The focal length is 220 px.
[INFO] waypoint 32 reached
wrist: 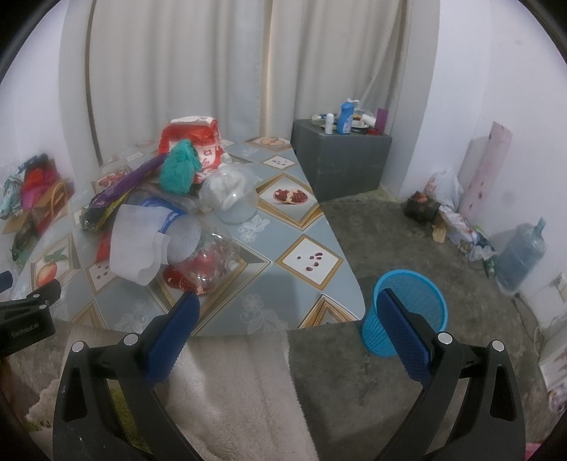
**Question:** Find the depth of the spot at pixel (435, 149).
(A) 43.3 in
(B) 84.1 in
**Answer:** (A)

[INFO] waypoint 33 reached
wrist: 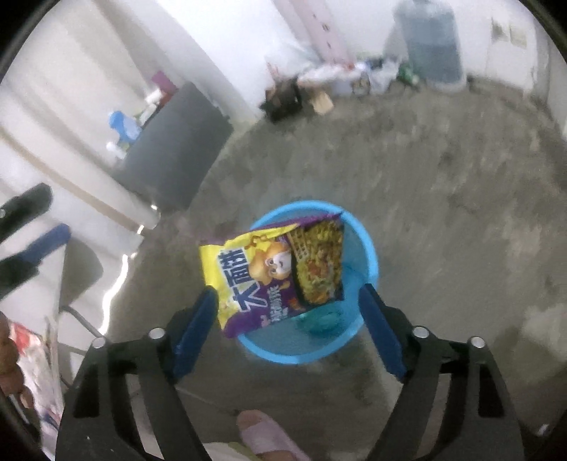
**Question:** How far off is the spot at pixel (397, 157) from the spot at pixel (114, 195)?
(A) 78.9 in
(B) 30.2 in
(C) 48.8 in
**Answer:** (C)

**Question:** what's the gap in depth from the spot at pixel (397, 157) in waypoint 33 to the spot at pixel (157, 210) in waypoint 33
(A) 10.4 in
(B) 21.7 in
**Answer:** (B)

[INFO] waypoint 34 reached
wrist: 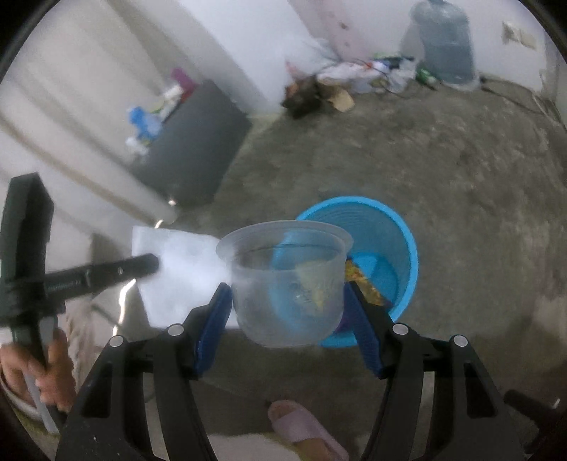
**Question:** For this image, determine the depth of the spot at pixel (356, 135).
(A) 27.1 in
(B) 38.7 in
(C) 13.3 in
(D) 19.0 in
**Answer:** (A)

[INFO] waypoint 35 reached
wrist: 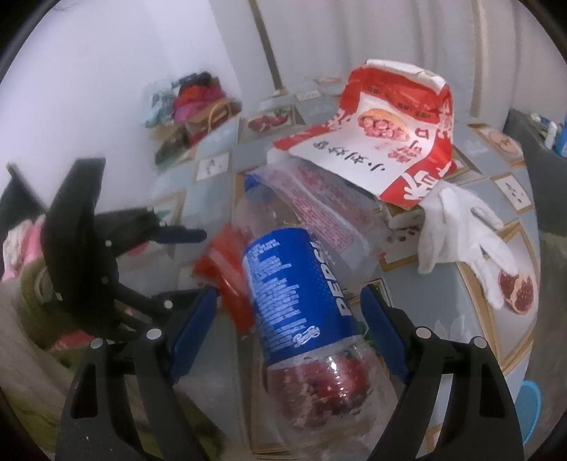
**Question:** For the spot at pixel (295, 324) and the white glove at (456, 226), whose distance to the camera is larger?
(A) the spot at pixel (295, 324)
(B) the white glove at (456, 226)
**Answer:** (B)

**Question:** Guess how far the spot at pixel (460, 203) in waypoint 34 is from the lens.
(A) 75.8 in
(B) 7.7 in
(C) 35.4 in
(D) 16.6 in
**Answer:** (D)

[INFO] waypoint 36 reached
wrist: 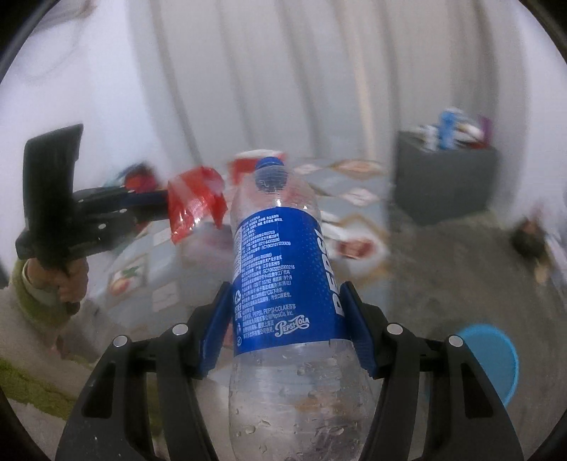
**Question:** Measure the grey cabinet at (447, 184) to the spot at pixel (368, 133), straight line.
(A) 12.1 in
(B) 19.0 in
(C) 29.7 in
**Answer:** (B)

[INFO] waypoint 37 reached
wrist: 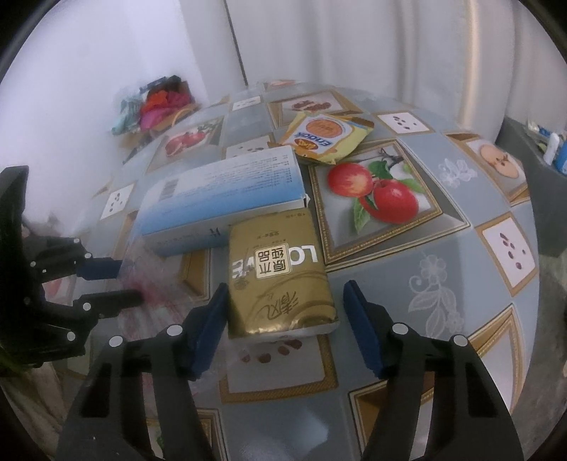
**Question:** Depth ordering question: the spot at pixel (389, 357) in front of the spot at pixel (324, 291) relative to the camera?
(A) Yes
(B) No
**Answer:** (A)

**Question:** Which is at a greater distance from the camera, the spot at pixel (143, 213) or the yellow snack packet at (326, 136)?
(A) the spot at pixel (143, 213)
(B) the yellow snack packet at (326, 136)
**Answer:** (B)

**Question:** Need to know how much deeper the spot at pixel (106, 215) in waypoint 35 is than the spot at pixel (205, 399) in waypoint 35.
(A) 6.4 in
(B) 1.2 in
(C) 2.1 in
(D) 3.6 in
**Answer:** (B)

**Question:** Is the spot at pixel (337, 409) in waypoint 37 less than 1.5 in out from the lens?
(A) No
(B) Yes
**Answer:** (A)

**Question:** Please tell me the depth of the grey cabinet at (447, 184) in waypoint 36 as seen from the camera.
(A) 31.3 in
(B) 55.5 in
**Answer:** (A)

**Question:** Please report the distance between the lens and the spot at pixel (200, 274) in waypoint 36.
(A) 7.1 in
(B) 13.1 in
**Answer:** (B)

